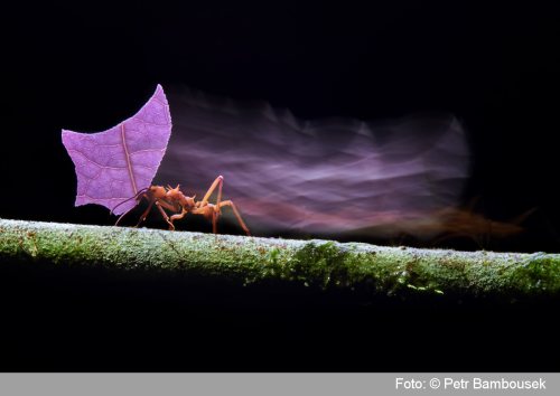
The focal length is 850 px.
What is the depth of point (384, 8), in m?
0.12
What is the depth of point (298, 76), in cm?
12.4
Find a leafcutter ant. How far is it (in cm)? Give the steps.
Pixel: (184, 205)
Edges: (113, 208), (236, 208)
Span in the image = 236 - 113 = 123 px
True span ≈ 1.4 cm
Distance = focal length * true span / span in the image = 850 * 1.4 / 123 = 9.7 cm
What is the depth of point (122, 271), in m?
0.07
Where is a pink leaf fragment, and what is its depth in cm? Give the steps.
Pixel: (121, 156)
Edges: (75, 205), (168, 105)
Span in the image = sqrt((168 - 75)^2 + (205 - 105)^2) = 137 px
True span ≈ 1.4 cm
Distance = focal length * true span / span in the image = 850 * 1.4 / 137 = 8.7 cm
